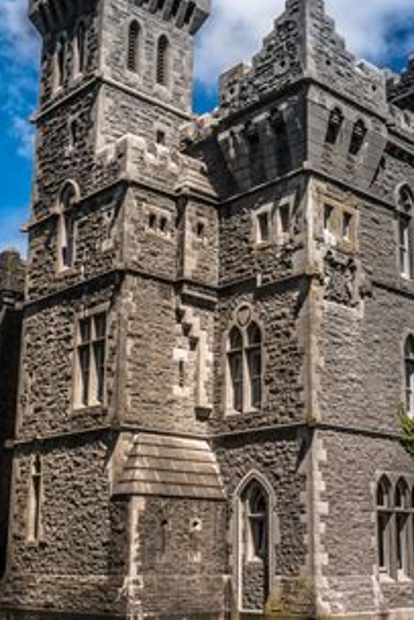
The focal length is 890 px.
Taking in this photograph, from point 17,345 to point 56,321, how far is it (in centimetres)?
1002

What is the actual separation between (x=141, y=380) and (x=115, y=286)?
2.66 m

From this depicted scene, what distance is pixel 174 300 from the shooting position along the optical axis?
24952 mm

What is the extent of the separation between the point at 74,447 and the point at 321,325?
7.44 meters

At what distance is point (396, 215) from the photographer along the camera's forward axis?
2686 centimetres

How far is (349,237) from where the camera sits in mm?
24621

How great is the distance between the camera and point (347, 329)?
23.9 m

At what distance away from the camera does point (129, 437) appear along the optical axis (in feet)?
75.3

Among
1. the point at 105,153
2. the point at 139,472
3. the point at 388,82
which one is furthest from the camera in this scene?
the point at 388,82

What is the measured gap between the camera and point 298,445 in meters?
22.3

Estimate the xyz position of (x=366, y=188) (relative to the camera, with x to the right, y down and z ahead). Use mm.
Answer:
(4579, -3495, 25534)

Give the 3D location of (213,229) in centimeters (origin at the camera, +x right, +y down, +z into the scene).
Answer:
(19, -235, 2602)

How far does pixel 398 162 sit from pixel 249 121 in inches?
214

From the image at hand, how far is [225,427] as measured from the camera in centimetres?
2426

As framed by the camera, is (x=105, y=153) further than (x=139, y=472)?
Yes

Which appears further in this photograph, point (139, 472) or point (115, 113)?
point (115, 113)

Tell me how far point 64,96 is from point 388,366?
44.4 ft

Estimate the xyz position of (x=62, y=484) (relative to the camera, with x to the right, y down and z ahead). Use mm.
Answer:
(-3920, 4732, 24498)

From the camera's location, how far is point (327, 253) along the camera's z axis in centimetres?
2371

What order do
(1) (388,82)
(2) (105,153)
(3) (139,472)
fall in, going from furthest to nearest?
(1) (388,82)
(2) (105,153)
(3) (139,472)

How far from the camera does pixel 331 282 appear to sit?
2366 centimetres

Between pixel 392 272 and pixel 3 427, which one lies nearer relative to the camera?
pixel 392 272

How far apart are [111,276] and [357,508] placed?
8.96m
